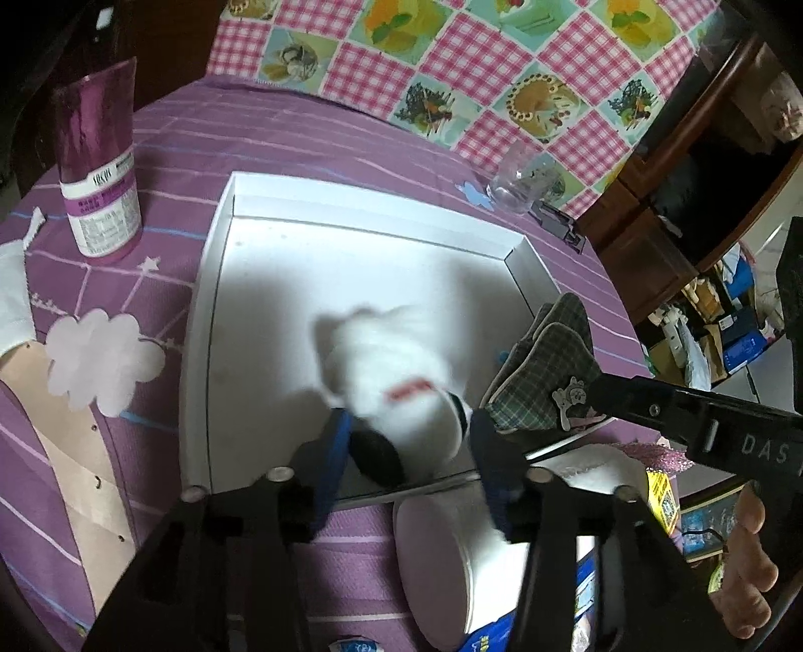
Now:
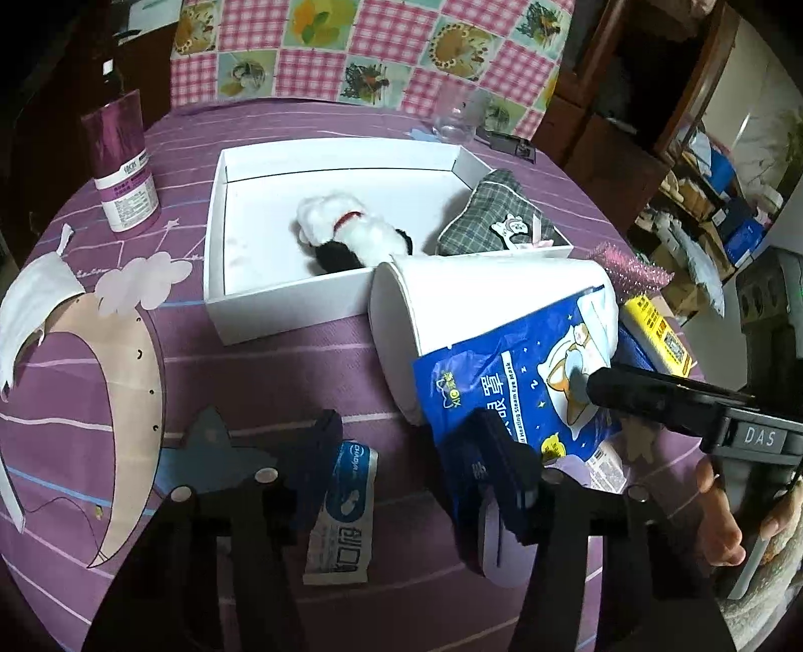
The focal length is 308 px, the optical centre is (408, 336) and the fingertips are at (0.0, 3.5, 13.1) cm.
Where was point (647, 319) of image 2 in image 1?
[655, 484]
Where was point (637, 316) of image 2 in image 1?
[648, 482]
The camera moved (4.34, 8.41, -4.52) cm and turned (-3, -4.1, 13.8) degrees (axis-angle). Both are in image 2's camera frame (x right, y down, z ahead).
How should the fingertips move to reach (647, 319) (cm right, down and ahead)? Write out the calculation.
Same point in image 1: (655, 484)
Lens distortion: too large to triangulate
Estimated depth ~ 22.4 cm
Right of the camera ~ 22.4 cm
Down from the camera ~ -1.6 cm
Offset = (right, down, depth) - fingertips = (22.4, -1.6, 22.4) - (0.0, 3.5, 13.1) = (22.4, -5.1, 9.3) cm
Between the fingers? no
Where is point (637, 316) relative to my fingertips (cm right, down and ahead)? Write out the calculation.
Same point in image 1: (648, 482)
Lens distortion: too large to triangulate
Estimated depth ~ 22.2 cm
Right of the camera ~ 20.7 cm
Down from the camera ~ -1.9 cm
Offset = (right, down, depth) - fingertips = (20.7, -1.9, 22.2) - (0.0, 3.5, 13.1) = (20.7, -5.4, 9.1) cm
Between the fingers? no
